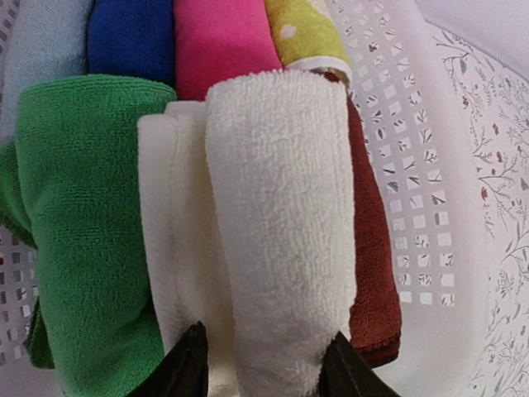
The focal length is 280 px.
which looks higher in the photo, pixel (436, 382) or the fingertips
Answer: The fingertips.
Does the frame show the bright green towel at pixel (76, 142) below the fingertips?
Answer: No.
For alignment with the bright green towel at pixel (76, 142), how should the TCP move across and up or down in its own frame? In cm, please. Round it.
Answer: 7 centimetres left and 7 centimetres up.
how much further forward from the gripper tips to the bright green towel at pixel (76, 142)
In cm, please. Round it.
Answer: Roughly 2 centimetres.
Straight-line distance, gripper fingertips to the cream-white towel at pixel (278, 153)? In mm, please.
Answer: Roughly 68 millimetres.
